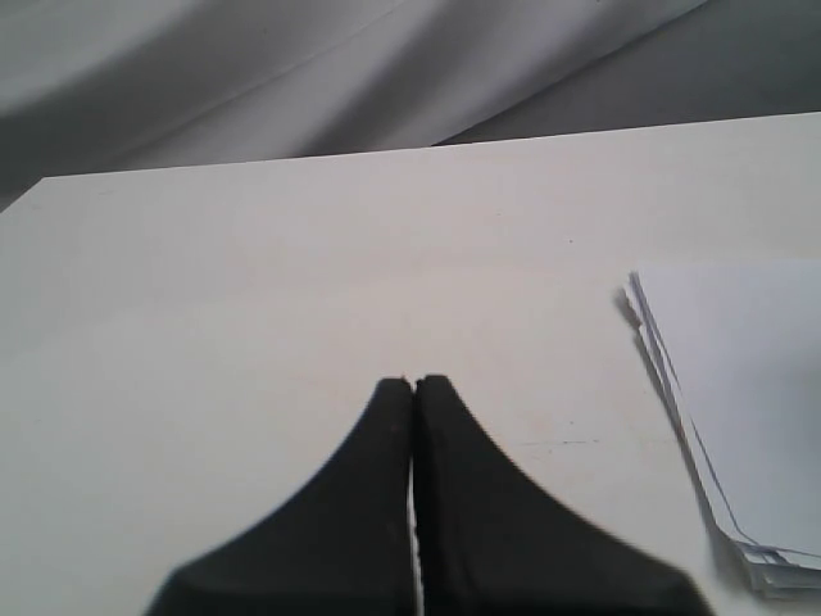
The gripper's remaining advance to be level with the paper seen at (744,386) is 195 millimetres.
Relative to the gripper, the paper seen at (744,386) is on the right.
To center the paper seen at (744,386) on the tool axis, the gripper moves 176 millimetres right and 100 millimetres down.
